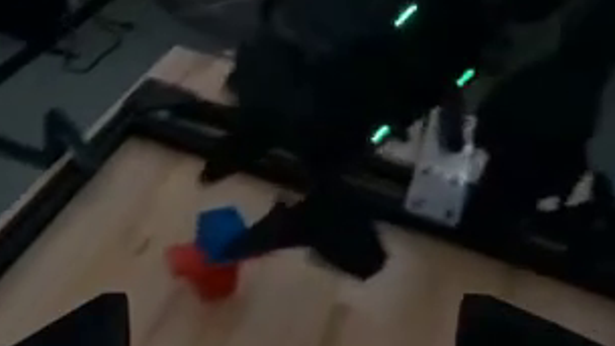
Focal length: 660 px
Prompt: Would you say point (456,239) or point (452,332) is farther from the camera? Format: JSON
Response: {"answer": "point (456,239)"}

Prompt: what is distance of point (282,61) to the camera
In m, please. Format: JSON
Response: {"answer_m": 0.351}

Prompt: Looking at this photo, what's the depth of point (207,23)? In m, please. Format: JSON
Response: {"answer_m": 2.681}

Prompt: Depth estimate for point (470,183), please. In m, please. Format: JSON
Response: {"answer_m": 0.662}

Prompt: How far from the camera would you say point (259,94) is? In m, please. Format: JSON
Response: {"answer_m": 0.362}

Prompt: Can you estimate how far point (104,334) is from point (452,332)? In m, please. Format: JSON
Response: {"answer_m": 0.491}

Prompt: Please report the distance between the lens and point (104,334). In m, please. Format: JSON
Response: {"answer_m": 0.085}

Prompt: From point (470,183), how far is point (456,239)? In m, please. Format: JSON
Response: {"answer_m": 0.068}

